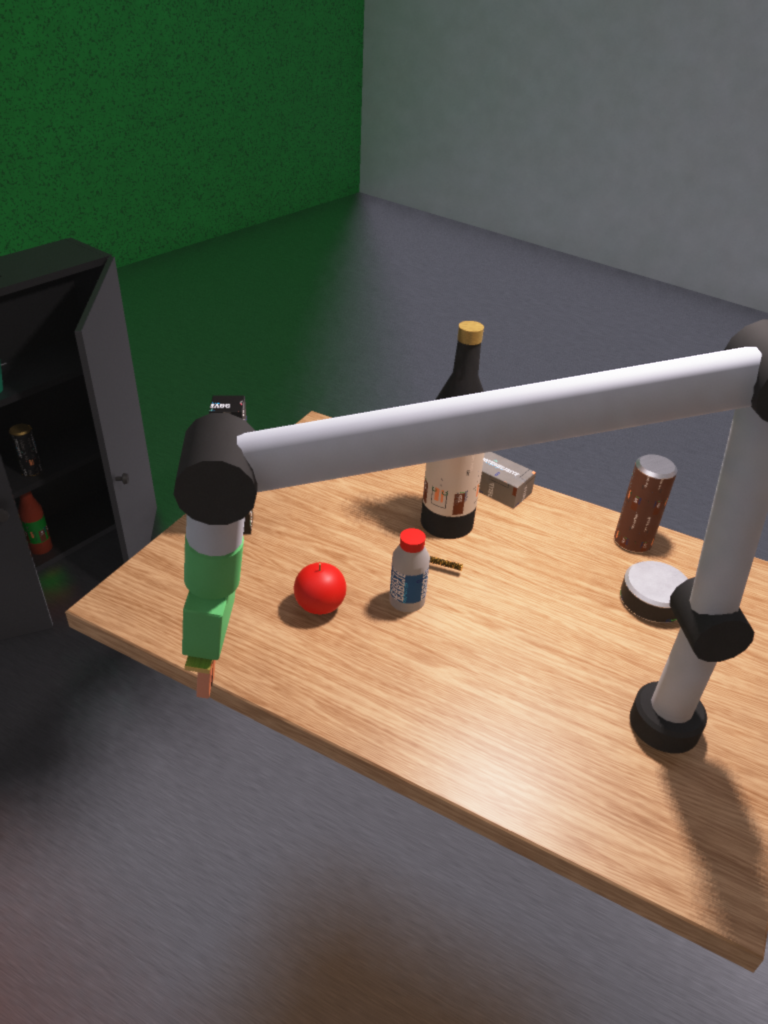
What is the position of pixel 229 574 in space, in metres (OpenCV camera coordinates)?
(-0.122, 0.050, 0.622)

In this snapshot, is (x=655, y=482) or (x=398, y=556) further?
(x=655, y=482)

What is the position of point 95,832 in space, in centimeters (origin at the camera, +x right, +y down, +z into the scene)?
(-58.4, 64.9, 158.7)

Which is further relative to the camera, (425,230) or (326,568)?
(425,230)

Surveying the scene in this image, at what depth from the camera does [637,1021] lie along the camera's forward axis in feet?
4.47

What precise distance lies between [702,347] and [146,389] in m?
2.39

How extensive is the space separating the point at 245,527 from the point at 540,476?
173.5 centimetres

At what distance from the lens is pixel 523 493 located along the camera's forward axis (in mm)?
1158

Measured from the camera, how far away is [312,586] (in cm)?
93.1

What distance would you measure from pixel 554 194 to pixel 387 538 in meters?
3.71

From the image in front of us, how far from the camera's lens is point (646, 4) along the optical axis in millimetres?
3543

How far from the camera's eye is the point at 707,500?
2.58 m

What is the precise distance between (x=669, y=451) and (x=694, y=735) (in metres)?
2.16

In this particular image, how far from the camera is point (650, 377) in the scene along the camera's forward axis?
56.4 cm

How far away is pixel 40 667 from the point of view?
1911mm

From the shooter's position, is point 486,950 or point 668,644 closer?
point 668,644

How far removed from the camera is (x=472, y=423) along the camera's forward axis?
556 mm
